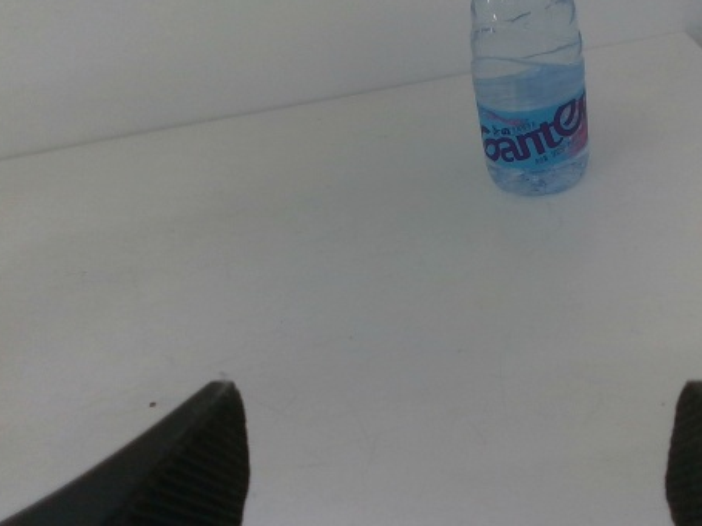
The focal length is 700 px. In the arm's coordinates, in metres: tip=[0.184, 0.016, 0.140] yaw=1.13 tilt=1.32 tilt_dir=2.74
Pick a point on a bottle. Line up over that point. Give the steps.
Bottle: at (529, 68)
Going straight down, the gripper lands: below the picture
Offset right in the picture ≈ 0.042 m
Offset up in the picture ≈ 0.290 m
Picture right, in the arm's axes = (cos(yaw), sin(yaw)) = (cos(1.13), sin(1.13)) = (0.427, 0.904)
Picture up, in the arm's axes = (-sin(yaw), cos(yaw)) = (-0.904, 0.427)
Move = offset right × picture right + offset up × picture up = 0.042 × (0.427, 0.904) + 0.290 × (-0.904, 0.427) = (-0.244, 0.162) m
New position = tip + move = (0.184, 0.016) + (-0.244, 0.162) = (-0.060, 0.178) m
Length of the move = √((-0.244)² + 0.162²) = 0.293 m
Lined up before moving (within 0.02 m)? 0.293 ≥ 0.02, so no
